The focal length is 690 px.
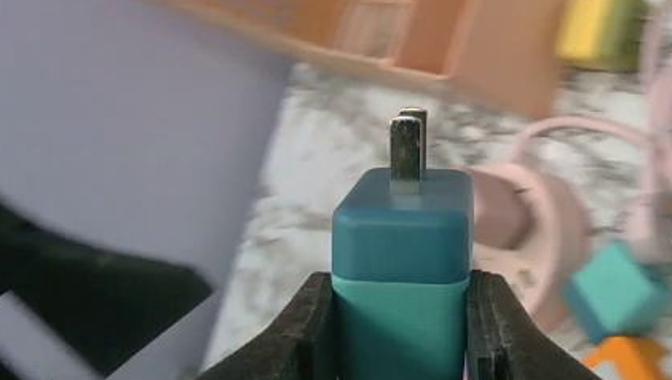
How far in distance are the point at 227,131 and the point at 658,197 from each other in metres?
0.54

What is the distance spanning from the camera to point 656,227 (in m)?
0.32

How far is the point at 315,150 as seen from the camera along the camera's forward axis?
67.7cm

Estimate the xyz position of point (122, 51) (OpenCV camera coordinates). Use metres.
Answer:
(-0.206, -0.135, 0.718)

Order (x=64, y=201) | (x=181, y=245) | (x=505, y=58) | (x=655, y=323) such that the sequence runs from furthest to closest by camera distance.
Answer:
(x=181, y=245) → (x=64, y=201) → (x=505, y=58) → (x=655, y=323)

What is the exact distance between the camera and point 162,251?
77.9 centimetres

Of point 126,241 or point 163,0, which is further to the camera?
point 126,241

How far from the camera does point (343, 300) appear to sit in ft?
0.43

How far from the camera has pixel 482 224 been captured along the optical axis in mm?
365

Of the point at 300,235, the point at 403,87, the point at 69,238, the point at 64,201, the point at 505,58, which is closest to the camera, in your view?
the point at 69,238

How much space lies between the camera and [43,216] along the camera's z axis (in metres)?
0.72

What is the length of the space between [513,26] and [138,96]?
0.45 m

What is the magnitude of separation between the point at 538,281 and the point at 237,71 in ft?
1.61

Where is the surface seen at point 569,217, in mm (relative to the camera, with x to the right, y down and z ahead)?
(132, 16, 377)

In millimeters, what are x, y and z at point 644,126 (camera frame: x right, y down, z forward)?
(172, -35, 367)

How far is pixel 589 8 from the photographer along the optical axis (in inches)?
15.22

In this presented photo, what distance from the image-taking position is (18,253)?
271 mm

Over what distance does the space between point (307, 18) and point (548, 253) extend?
1.283ft

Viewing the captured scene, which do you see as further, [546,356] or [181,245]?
[181,245]

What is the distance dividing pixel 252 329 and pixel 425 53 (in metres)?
0.37

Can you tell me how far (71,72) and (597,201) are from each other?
525 millimetres

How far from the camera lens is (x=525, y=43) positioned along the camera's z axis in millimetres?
404

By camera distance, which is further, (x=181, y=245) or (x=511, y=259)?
(x=181, y=245)
